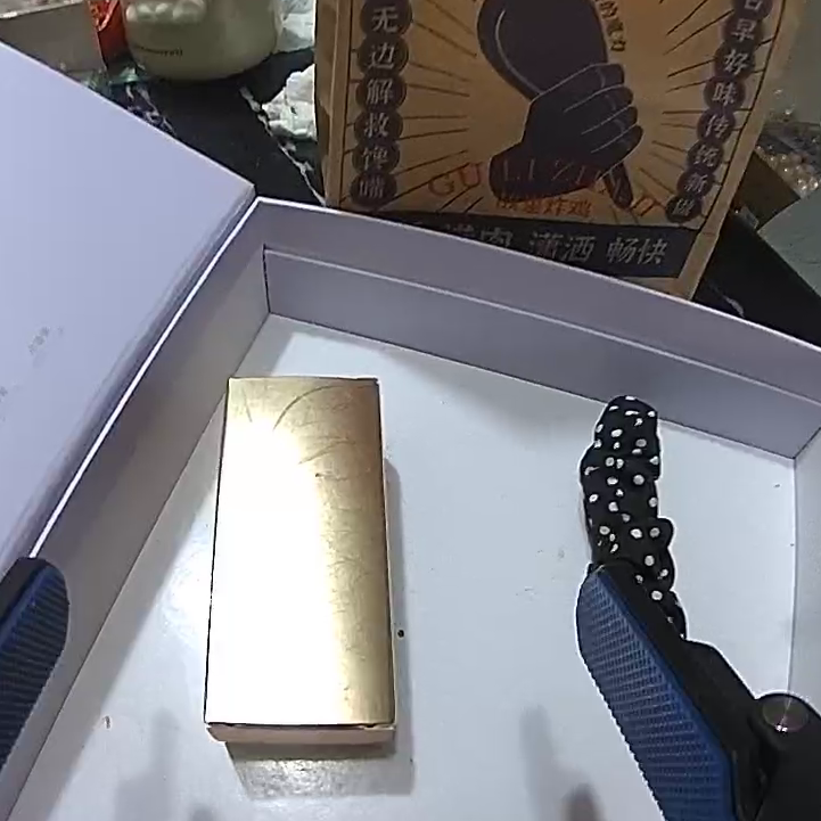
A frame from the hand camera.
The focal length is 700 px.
the gold box at (x=296, y=654) aperture needed (cm): 4.3
the gold box at (x=296, y=654) z-depth (cm): 15.4
